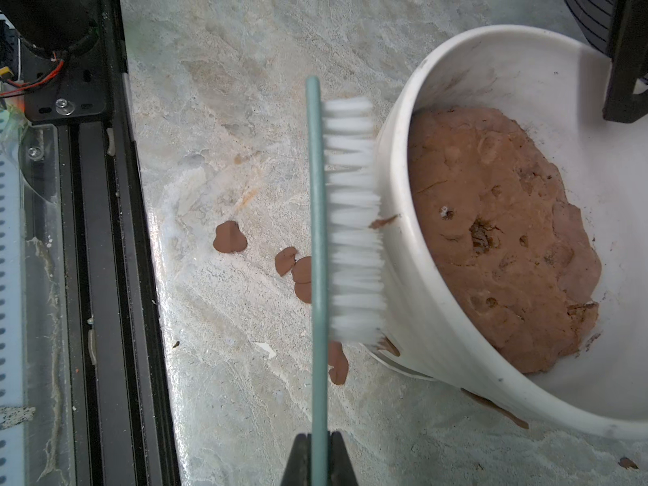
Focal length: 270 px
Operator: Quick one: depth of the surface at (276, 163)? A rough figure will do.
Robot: 27 cm
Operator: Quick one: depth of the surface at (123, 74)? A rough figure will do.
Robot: 25 cm
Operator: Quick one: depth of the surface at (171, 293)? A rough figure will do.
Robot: 23 cm
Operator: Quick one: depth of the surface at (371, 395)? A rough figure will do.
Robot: 26 cm
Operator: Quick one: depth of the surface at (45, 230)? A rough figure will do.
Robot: 22 cm
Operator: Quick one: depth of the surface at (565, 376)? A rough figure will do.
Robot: 15 cm
